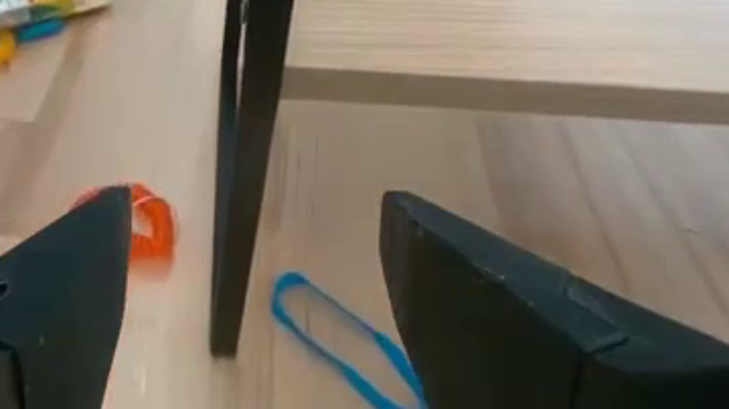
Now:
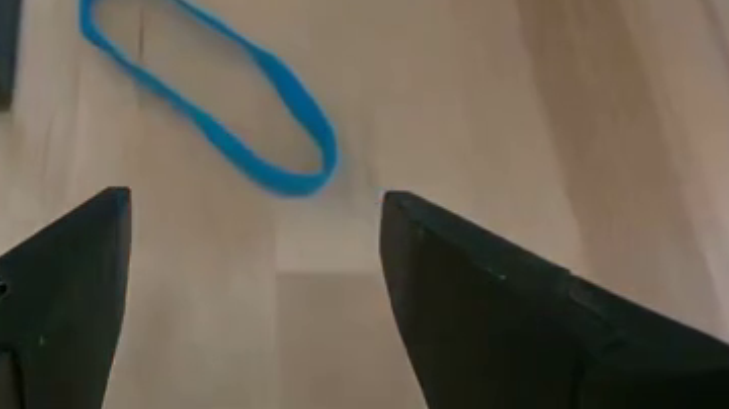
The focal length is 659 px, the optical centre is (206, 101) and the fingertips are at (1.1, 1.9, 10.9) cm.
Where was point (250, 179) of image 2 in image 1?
out of view
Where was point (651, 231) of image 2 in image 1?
out of view
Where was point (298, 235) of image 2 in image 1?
out of view
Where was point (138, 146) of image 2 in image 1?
[311, 388]
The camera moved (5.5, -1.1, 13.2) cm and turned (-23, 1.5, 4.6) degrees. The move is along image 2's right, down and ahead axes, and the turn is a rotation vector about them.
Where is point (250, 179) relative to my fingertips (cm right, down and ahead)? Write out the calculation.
Same point in image 1: out of view, so can't triangulate
Estimated depth ≈ 14.9 cm
Right of the camera = (x - centre x) · depth / focal length = (250 - 206) · 14.9 / 659 = 1.0 cm
Down from the camera = (y - centre y) · depth / focal length = (179 - 101) · 14.9 / 659 = 1.8 cm
Offset = (right, down, depth) - fingertips = (1.0, 1.8, 14.9) - (1.1, 1.9, 10.9) = (-0.1, -0.1, 4.0) cm
Is that point where the fingertips would close? no
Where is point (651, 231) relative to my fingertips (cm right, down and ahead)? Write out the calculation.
Same point in image 1: out of view, so can't triangulate
Estimated depth ≈ 14.3 cm
Right of the camera ≈ 9.8 cm
Down from the camera ≈ 2.9 cm
Offset = (right, down, depth) - fingertips = (9.8, 2.9, 14.3) - (1.1, 1.9, 10.9) = (8.7, 1.0, 3.4) cm
Is that point where the fingertips would close? no
